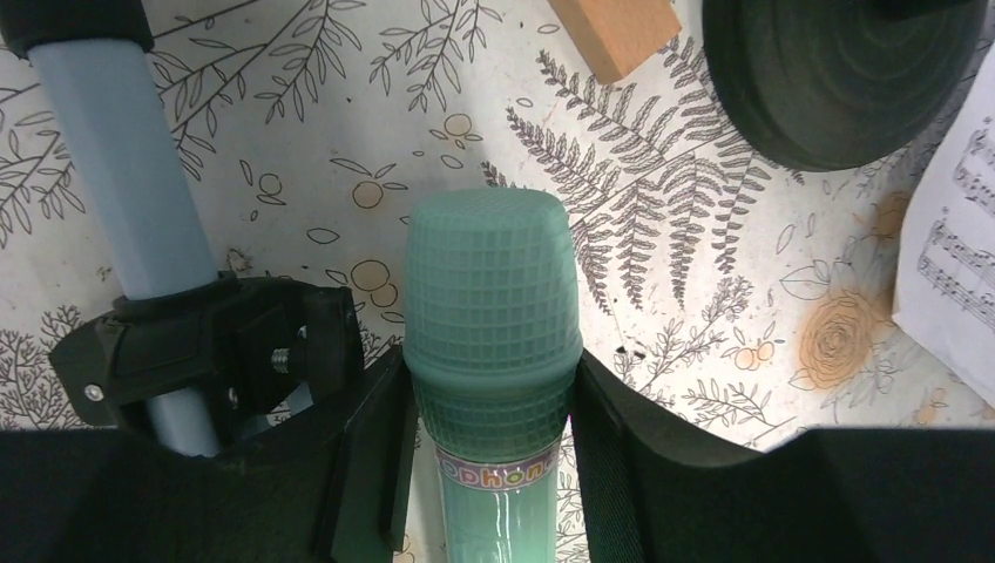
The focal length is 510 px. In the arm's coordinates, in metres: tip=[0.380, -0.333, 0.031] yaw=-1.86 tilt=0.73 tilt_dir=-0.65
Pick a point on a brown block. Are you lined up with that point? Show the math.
Brown block: at (620, 29)
Going straight down, the gripper lands at: (492, 350)
Offset right in the image ~ 0.040 m
Offset up in the image ~ 0.092 m
Image right, in the arm's axes = (cos(yaw), sin(yaw)) = (cos(-1.86), sin(-1.86)) = (-0.285, -0.958)
Image up, in the arm's axes = (-sin(yaw), cos(yaw)) = (0.958, -0.285)
Move = offset right * image right + offset up * image up = 0.040 * (-0.285, -0.958) + 0.092 * (0.958, -0.285) = (0.077, -0.065) m
New position = tip + move = (0.380, -0.333) + (0.077, -0.065) = (0.457, -0.398) m
Distance to move = sqrt(0.077**2 + (-0.065)**2) = 0.101 m
Lined up (within 0.02 m)? 0.101 >= 0.02, so no
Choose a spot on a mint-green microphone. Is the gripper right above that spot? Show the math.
Mint-green microphone: at (492, 327)
Going straight down, the gripper lands at: (492, 350)
Offset right in the image ~ -0.012 m
Offset up in the image ~ 0.018 m
Image right, in the arm's axes = (cos(yaw), sin(yaw)) = (cos(-1.86), sin(-1.86)) = (-0.285, -0.958)
Image up, in the arm's axes = (-sin(yaw), cos(yaw)) = (0.958, -0.285)
Move = offset right * image right + offset up * image up = -0.012 * (-0.285, -0.958) + 0.018 * (0.958, -0.285) = (0.021, 0.006) m
New position = tip + move = (0.380, -0.333) + (0.021, 0.006) = (0.401, -0.327) m
Distance to move = sqrt(0.021**2 + 0.006**2) = 0.022 m
Lined up (within 0.02 m)? 0.022 >= 0.02, so no
